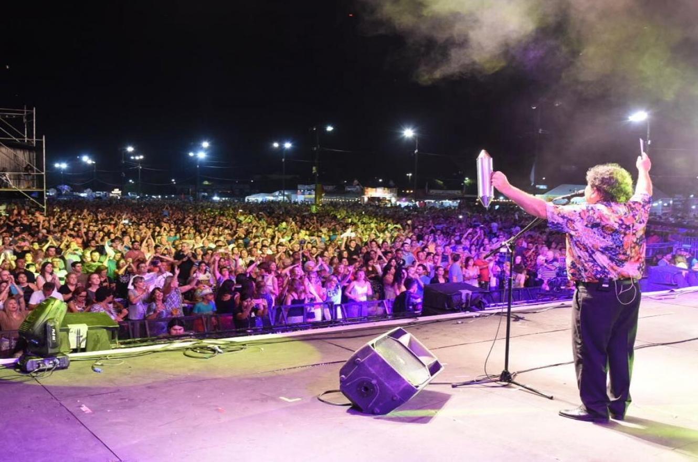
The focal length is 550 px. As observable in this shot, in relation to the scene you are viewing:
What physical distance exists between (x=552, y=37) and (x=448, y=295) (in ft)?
12.4

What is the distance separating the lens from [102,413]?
3488mm

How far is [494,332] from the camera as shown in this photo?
19.9ft

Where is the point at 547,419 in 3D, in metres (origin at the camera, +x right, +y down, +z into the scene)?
(1.24, 1.18, 3.47)

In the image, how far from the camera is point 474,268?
1046 centimetres

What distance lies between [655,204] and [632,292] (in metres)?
48.9

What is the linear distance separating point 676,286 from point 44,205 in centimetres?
2309

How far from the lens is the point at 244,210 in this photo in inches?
1299

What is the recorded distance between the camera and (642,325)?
248 inches

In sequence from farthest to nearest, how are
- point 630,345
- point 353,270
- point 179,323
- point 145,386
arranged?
1. point 353,270
2. point 179,323
3. point 145,386
4. point 630,345

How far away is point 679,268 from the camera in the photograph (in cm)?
1125

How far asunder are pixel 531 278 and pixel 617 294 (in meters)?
8.29

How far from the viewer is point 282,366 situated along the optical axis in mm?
4680

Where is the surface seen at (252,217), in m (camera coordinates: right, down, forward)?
(-4.29, -0.62, 24.58)

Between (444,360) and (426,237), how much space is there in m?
10.4

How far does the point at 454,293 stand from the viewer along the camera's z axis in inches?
284

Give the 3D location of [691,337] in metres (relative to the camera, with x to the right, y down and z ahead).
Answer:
(3.56, 1.10, 5.76)

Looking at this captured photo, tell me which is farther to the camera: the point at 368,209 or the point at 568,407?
the point at 368,209

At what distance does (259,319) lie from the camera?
24.3 ft

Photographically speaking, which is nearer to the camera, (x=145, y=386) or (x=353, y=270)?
(x=145, y=386)

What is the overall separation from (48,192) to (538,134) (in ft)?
189

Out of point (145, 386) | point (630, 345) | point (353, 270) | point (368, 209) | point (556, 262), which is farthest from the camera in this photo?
point (368, 209)
